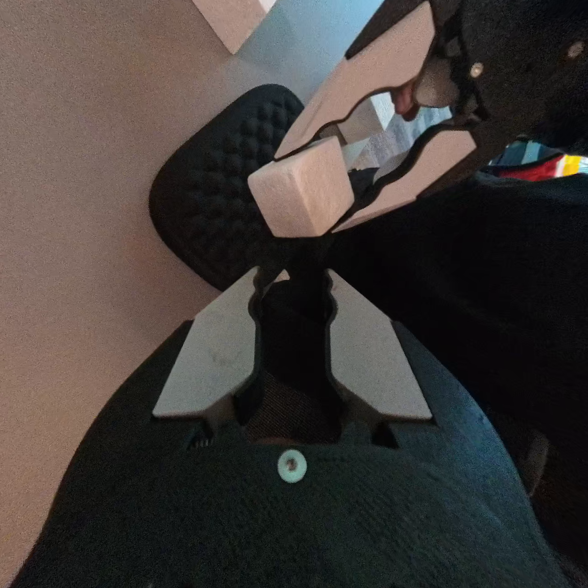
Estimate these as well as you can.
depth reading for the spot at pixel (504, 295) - 7 inches
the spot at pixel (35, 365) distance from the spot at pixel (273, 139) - 9 inches
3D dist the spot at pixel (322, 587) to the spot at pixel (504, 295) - 8 inches
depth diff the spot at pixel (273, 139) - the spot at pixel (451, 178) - 2 inches
